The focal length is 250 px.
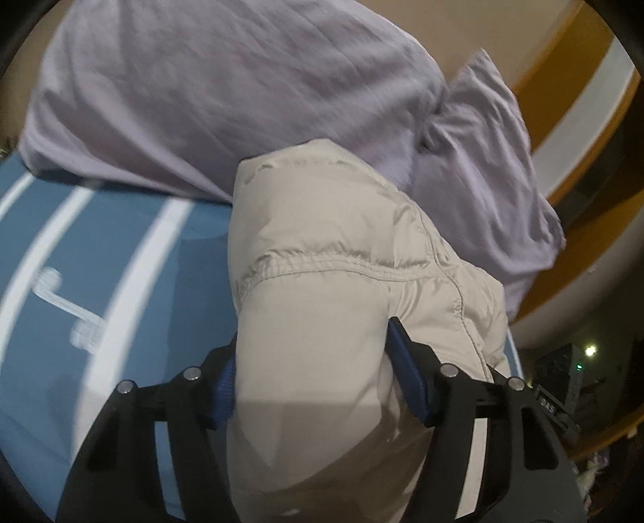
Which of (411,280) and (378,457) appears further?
(411,280)

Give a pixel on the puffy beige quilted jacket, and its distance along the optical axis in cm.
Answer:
(330,258), 11.9 cm

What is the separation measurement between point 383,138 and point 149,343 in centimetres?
33.0

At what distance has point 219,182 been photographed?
26.0 centimetres

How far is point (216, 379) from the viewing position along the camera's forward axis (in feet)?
0.25

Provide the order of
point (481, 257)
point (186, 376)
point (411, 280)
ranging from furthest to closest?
point (481, 257) → point (411, 280) → point (186, 376)

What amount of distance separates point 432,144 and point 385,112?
0.10 metres

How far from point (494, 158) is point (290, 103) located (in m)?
0.30

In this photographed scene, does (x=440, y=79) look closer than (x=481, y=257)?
Yes

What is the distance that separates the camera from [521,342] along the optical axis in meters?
1.71

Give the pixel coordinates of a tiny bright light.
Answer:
(590, 351)

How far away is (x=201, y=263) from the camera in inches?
8.96

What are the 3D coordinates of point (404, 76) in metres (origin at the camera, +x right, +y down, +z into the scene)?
(0.103, -0.228, 0.228)

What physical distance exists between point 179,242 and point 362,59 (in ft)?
0.91

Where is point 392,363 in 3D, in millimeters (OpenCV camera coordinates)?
(32, 45, 102)

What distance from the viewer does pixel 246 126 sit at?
0.22 m

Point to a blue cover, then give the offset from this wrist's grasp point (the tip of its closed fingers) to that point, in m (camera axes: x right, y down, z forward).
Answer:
(121, 250), offset (-0.194, -0.047, 0.054)

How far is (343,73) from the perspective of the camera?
0.683ft

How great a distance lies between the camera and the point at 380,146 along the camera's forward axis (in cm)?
28.0

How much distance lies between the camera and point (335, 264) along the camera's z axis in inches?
4.64
